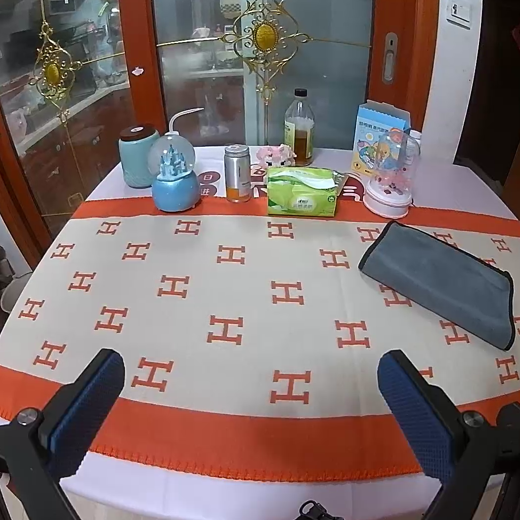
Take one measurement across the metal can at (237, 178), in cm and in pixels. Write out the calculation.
Real size ≈ 11.8 cm
Edge pixels: (236, 144), (239, 202)
Apparent size = √((239 − 236)² + (202 − 144)²) = 58 px
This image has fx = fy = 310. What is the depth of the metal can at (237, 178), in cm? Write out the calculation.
Distance from the camera = focal length × real size / apparent size = 310 × 11.8 / 58 = 63.1 cm
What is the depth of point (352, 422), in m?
0.305
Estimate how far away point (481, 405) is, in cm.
29.1
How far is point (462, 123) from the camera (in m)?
0.720
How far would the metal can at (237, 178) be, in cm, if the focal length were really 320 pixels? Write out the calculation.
Distance from the camera = focal length × real size / apparent size = 320 × 11.8 / 58 = 65.1 cm
